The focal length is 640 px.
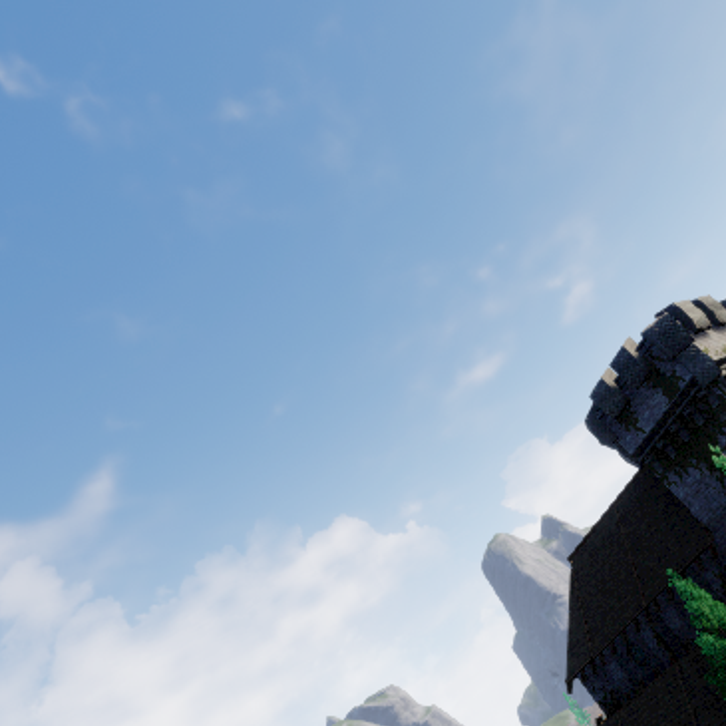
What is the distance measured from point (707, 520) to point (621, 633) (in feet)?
30.2

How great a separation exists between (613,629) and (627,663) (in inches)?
82.4

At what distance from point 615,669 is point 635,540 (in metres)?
7.63

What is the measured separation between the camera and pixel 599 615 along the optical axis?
116 ft

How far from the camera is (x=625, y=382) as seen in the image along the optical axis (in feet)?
98.3

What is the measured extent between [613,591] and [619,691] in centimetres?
572

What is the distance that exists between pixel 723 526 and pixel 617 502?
341 inches

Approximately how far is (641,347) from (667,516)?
935 cm

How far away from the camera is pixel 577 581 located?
38.6 meters

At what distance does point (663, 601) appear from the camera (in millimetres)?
30810

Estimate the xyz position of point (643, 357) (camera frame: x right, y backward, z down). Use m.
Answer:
(13.72, -28.83, -0.19)

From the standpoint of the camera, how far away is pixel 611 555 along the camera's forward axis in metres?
35.5

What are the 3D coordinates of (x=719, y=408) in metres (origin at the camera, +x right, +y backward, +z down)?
(16.32, -26.62, 2.18)

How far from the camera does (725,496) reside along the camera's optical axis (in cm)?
2710

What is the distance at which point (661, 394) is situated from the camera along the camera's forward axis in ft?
93.2

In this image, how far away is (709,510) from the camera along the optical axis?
27.9 meters

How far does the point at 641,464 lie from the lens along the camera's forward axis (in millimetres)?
30174

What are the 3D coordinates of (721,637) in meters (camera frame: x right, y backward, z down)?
(13.57, -22.13, 10.41)
